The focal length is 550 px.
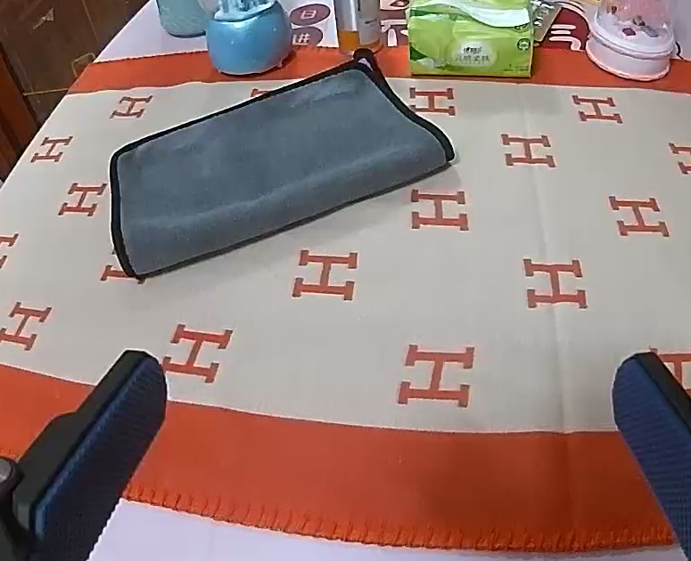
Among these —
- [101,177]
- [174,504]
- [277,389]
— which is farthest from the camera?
[101,177]

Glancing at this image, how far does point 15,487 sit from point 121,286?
0.393m

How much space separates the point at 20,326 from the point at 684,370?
53.5cm

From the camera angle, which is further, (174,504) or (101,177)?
(101,177)

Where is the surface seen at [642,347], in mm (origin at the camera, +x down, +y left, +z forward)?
(54, -211, 353)

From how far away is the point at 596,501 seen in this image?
29.8cm

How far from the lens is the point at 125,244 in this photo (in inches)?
16.67

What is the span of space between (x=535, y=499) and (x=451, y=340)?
4.98 inches

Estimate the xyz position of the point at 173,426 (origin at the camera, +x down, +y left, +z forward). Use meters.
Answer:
(0.105, 0.120, 0.363)

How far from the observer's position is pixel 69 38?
1.059 metres

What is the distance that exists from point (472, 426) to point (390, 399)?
0.056m

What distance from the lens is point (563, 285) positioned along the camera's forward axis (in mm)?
393

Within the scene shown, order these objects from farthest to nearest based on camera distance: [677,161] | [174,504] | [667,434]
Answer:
[677,161] > [174,504] > [667,434]

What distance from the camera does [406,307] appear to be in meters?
0.399

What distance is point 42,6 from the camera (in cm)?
98.6

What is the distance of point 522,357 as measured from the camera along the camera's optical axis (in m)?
0.364

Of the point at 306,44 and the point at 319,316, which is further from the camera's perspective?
the point at 306,44

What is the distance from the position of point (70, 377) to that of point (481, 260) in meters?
0.336

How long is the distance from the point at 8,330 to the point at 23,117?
1.089 metres

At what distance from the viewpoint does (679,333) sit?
35.3 cm

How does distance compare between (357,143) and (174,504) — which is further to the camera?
(357,143)

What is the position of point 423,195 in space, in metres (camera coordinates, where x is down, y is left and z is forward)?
(-0.072, -0.067, 0.461)

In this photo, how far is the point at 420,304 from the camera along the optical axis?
400 millimetres
